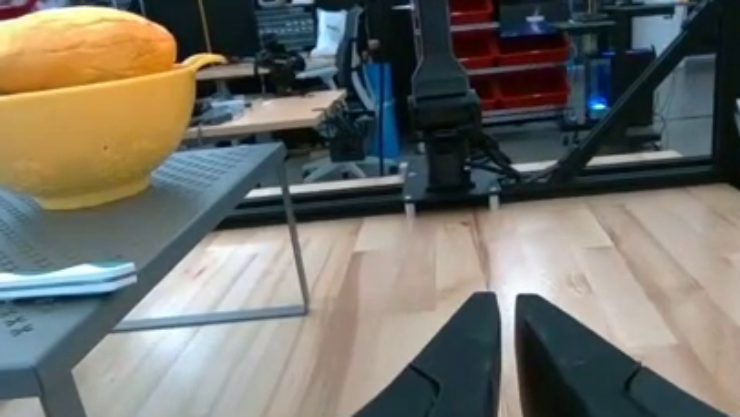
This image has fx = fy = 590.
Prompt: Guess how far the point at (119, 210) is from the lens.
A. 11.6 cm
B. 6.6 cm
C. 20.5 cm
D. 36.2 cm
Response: D

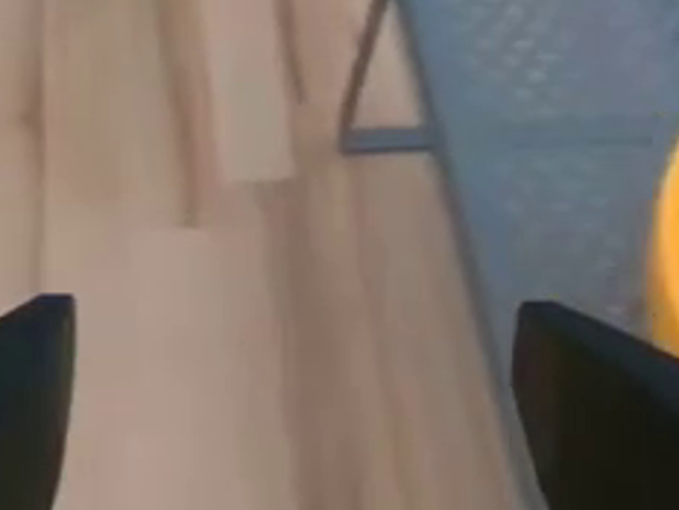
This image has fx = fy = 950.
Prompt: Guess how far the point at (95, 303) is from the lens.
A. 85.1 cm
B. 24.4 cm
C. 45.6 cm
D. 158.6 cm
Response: C

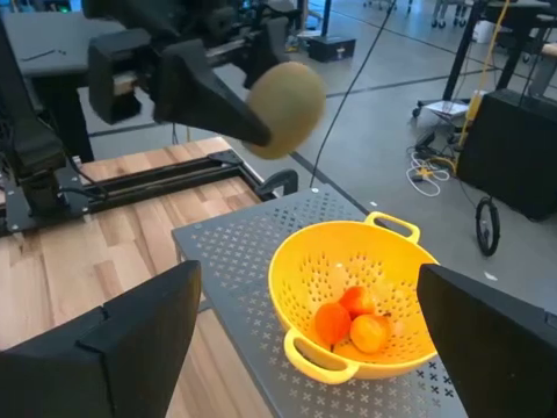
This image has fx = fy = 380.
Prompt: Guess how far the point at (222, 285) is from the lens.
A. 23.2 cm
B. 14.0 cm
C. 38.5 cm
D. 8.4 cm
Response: C

